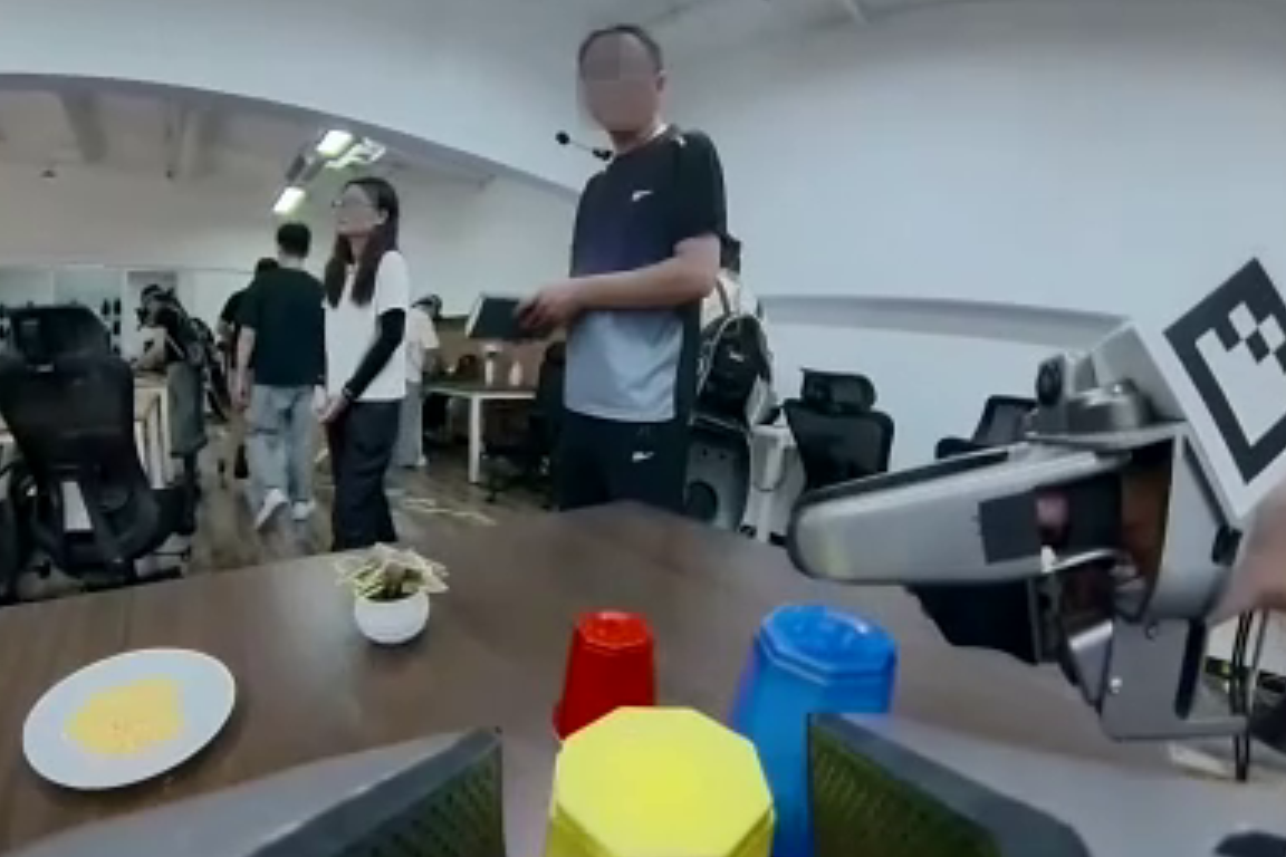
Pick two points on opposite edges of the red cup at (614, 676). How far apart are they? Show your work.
Real size ≈ 5.6 cm
Opposite edges: (564, 676), (654, 676)
Size in pixels = 654 − 564 = 90 px
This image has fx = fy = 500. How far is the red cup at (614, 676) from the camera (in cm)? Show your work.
Distance from the camera = focal length × real size / size in pixels = 500 × 5.6 / 90 = 31.1 cm
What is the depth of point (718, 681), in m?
0.39
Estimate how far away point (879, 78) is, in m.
2.09
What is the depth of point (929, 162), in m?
2.04
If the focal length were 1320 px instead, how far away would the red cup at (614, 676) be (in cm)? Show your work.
Distance from the camera = focal length × real size / size in pixels = 1320 × 5.6 / 90 = 82.1 cm
